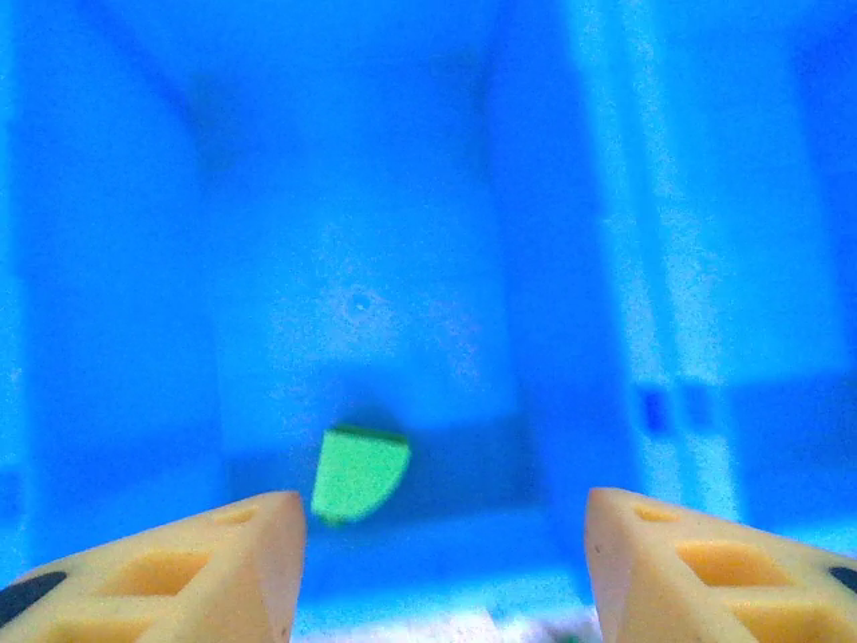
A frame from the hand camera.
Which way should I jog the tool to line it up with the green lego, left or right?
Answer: left
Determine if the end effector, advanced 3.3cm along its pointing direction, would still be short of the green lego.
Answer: yep
